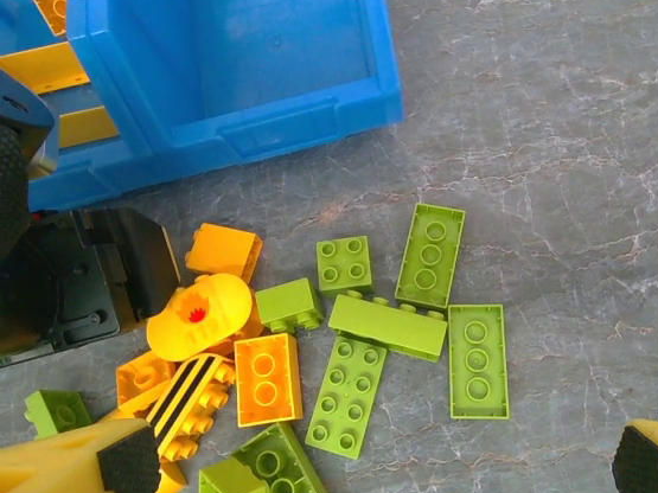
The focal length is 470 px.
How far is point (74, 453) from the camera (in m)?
0.074
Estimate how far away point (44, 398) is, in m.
0.260
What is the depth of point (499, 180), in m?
0.310
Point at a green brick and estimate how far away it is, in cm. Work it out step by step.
Location: (478, 326)
Opposite edges: (477, 305), (480, 418)
Size in the image = √((480 - 477)² + (418 - 305)²) = 113 px
Real size ≈ 6.4 cm
Distance = focal length × real size / size in the image = 470 × 6.4 / 113 = 26.6 cm
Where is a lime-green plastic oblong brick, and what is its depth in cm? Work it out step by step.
Location: (425, 279)
Opposite edges: (420, 304), (439, 207)
Size in the image = √((439 - 420)² + (304 - 207)²) = 99 px
Real size ≈ 6.4 cm
Distance = focal length × real size / size in the image = 470 × 6.4 / 99 = 30.4 cm
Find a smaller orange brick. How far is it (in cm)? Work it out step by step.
Location: (264, 359)
Opposite edges: (263, 336), (271, 422)
Size in the image = √((271 - 263)² + (422 - 336)²) = 86 px
Real size ≈ 4.8 cm
Distance = focal length × real size / size in the image = 470 × 4.8 / 86 = 26.2 cm
